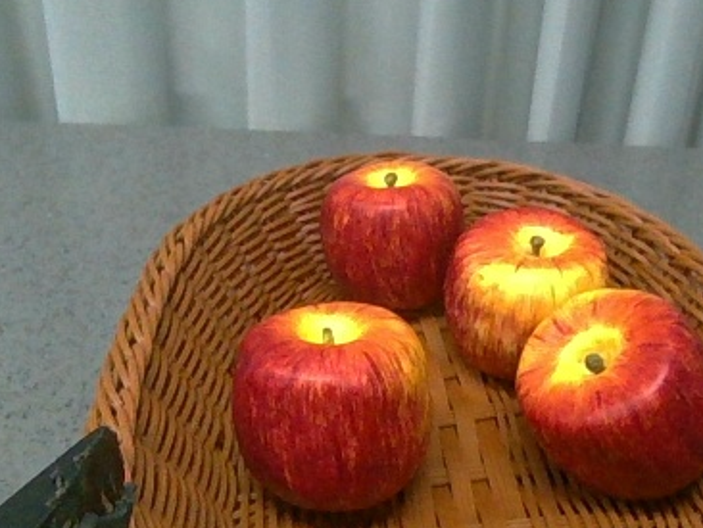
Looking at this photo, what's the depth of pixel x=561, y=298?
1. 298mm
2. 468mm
1. 298mm
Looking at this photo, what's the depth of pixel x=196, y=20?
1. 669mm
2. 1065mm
1. 669mm
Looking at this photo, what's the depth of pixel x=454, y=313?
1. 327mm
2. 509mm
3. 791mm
1. 327mm
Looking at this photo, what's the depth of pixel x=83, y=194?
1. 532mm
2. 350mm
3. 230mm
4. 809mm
1. 532mm
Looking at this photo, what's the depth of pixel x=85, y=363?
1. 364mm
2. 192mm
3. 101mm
1. 364mm
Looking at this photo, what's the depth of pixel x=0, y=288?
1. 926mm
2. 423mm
2. 423mm
